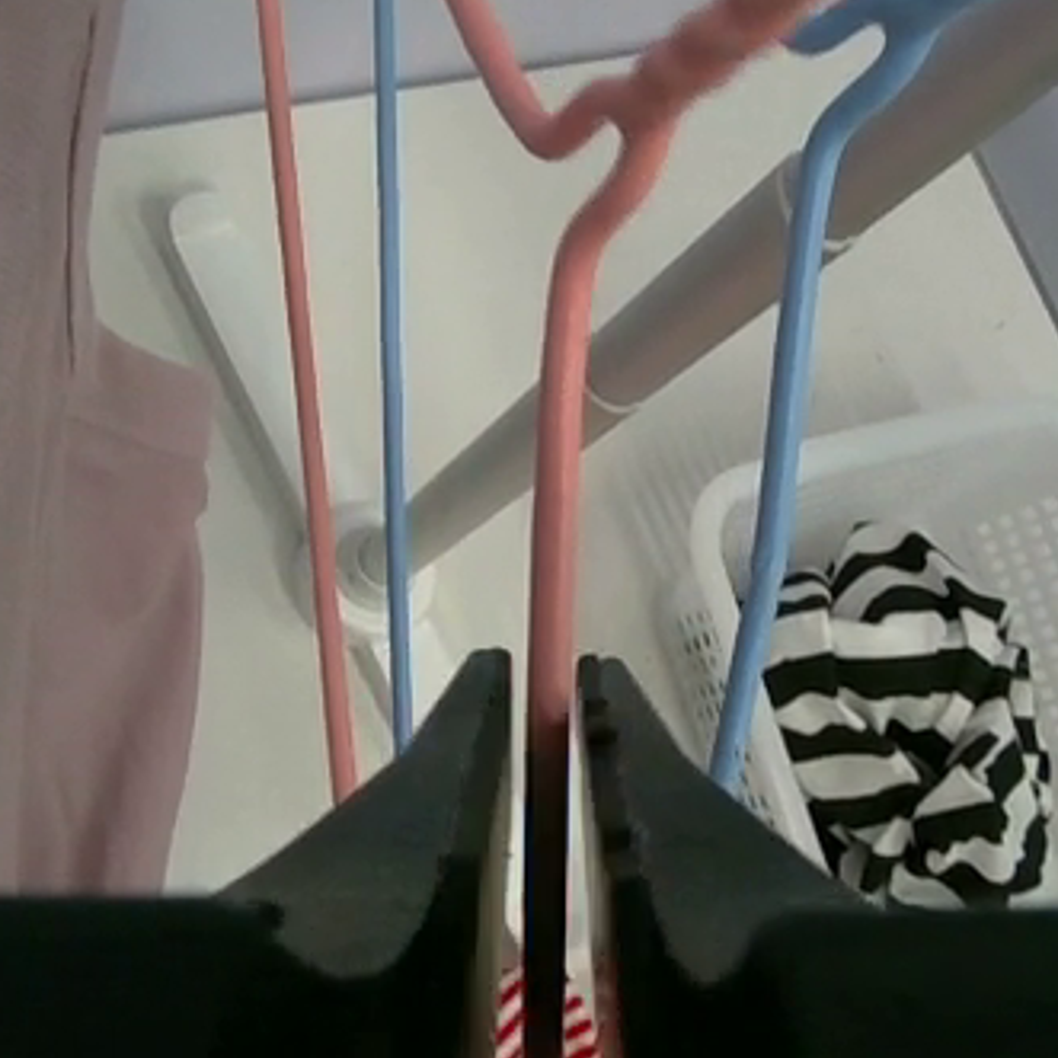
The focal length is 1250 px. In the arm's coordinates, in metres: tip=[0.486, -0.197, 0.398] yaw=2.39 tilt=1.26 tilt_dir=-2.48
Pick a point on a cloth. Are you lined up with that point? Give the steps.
Cloth: pixel (7, 503)
Spot straight below the gripper: (142, 855)
Error right in the image ≈ -0.062 m
Error up in the image ≈ 0.028 m
Image right, in the arm's axes = (cos(yaw), sin(yaw)) = (cos(2.39), sin(2.39)) = (-0.731, 0.683)
Image up, in the arm's axes = (-sin(yaw), cos(yaw)) = (-0.683, -0.731)
Move = error right · image right + error up · image up = -0.062 · (-0.731, 0.683) + 0.028 · (-0.683, -0.731) = (0.026, -0.063) m
Target = tip + move = (0.486, -0.197) + (0.026, -0.063) = (0.512, -0.260) m
Length of the move = √(0.026² + (-0.063)²) = 0.068 m
Lined up (within 0.02 m)? 0.068 ≥ 0.02, so no
